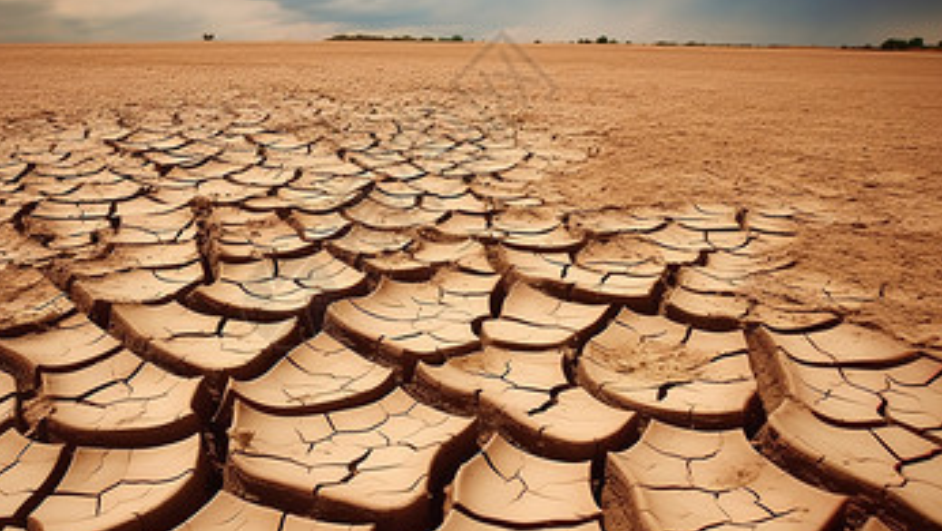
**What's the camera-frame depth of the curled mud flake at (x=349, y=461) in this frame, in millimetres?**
About 674 millimetres.

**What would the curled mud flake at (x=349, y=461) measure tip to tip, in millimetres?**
About 230 millimetres.

